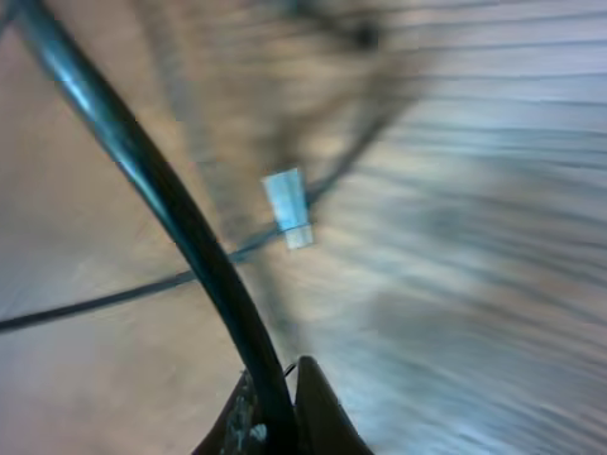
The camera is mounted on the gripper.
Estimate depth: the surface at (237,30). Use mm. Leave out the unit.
170
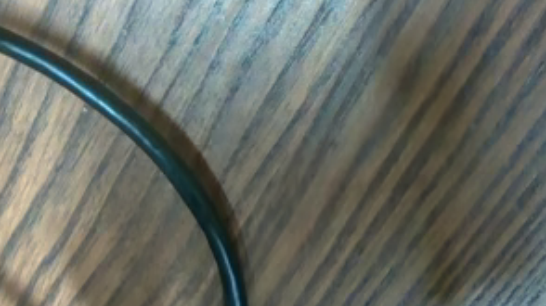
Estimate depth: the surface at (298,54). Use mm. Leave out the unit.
116
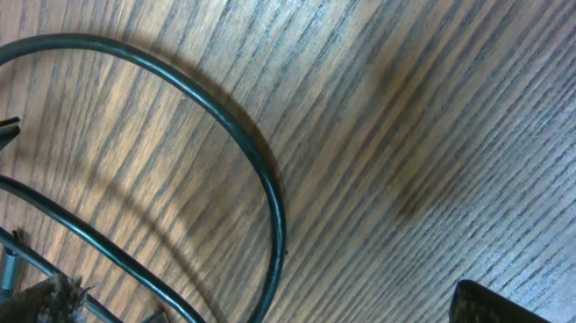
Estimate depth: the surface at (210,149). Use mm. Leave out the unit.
131
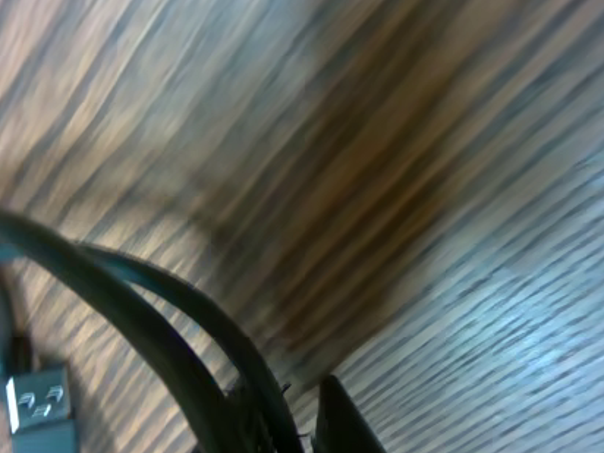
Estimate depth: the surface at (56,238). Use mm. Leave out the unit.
83
